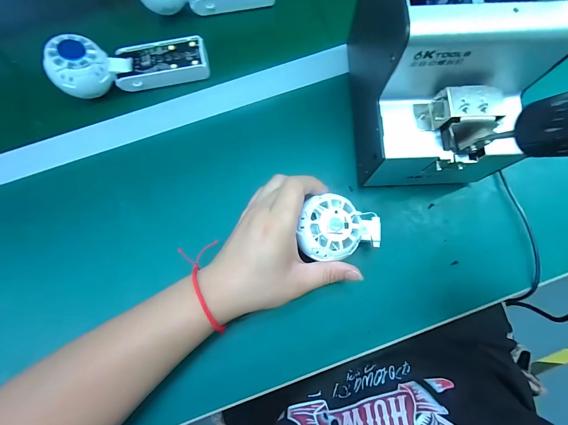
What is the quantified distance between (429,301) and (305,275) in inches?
5.42

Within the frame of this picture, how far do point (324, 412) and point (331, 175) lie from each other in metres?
0.353

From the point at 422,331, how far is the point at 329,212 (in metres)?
0.155

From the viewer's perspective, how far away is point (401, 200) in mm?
306

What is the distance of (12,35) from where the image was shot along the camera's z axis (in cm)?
85.2

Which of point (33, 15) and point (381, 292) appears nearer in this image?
point (381, 292)

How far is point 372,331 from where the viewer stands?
10.96 inches

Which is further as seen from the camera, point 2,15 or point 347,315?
point 2,15

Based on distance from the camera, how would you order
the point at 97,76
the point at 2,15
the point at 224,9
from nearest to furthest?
the point at 97,76 → the point at 224,9 → the point at 2,15

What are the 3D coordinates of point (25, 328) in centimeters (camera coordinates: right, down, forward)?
(-51.6, 23.1, 56.0)

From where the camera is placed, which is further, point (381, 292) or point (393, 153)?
point (381, 292)

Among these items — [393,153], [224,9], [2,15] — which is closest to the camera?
[393,153]

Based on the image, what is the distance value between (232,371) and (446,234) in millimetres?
259

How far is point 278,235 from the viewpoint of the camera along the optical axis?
0.228 metres

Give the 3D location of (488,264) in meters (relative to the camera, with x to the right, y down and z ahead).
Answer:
(0.210, 0.053, 0.288)

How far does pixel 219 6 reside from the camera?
369 millimetres

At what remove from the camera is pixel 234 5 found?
370 millimetres

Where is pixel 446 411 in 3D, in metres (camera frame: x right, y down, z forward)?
(0.148, 0.182, 0.256)

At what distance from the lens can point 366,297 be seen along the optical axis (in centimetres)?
28.6

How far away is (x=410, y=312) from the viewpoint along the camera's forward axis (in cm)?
28.1

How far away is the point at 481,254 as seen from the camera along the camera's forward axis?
291 millimetres

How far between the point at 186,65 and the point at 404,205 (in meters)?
0.300

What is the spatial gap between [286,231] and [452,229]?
18.8 cm
